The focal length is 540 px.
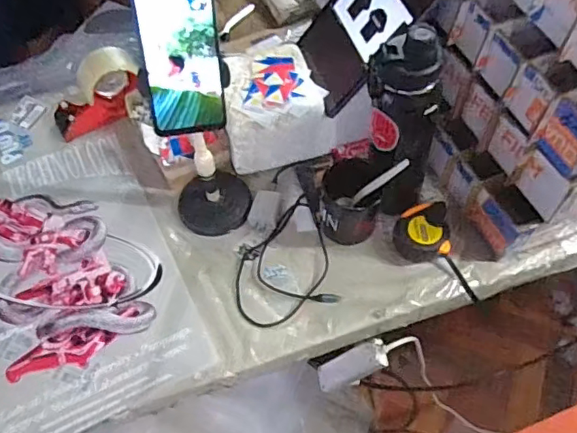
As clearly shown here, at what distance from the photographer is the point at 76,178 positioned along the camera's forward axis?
0.87m

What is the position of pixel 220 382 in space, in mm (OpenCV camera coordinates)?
(-84, 204, 663)

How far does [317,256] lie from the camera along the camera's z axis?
0.76 metres

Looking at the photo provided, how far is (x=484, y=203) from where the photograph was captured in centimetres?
72.0

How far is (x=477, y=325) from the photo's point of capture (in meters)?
1.44

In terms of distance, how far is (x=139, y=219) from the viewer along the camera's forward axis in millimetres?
811

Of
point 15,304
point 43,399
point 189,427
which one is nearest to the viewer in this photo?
point 43,399

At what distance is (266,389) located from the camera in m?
0.91

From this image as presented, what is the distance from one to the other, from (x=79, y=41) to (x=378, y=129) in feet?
2.57

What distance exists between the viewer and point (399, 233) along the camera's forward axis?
2.439ft

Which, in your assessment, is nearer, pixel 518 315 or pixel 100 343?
pixel 100 343

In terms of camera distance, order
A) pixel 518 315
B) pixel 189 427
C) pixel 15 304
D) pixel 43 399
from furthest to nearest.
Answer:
pixel 518 315
pixel 189 427
pixel 15 304
pixel 43 399

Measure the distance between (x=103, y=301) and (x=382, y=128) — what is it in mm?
435

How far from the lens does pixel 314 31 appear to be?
1020 mm

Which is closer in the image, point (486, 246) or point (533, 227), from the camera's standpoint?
point (533, 227)

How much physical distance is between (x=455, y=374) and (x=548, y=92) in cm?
99.4

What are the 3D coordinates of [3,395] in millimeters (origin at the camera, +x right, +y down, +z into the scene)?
(-351, 220, 651)

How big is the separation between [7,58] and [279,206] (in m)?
1.08

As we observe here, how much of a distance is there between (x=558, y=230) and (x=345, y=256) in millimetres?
287

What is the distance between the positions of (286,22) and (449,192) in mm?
518

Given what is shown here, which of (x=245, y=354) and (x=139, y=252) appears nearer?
(x=245, y=354)

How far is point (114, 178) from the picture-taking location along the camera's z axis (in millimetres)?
862

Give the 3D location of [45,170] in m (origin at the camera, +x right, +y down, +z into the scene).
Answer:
(-0.395, -0.075, 0.874)
